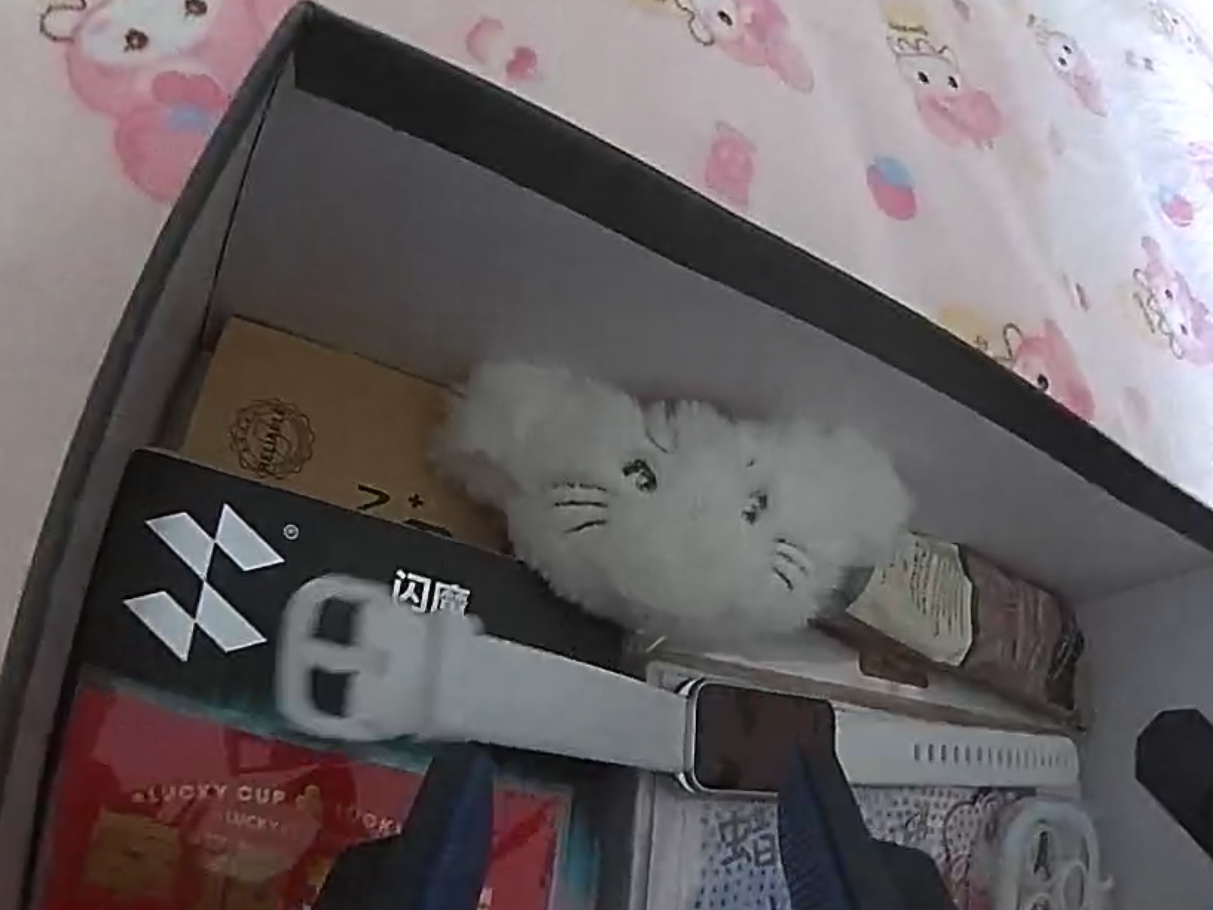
After a left-right flip of the image, is the white smartwatch to the left or right of the black Smart Devil packet near (246,564)?
(A) right
(B) left
=> B
If the white smartwatch and the black Smart Devil packet near (246,564) traded places in a tray, with the white smartwatch moving to where the black Smart Devil packet near (246,564) is, which way in the image would the white smartwatch move, right or left?
(A) right
(B) left
=> B
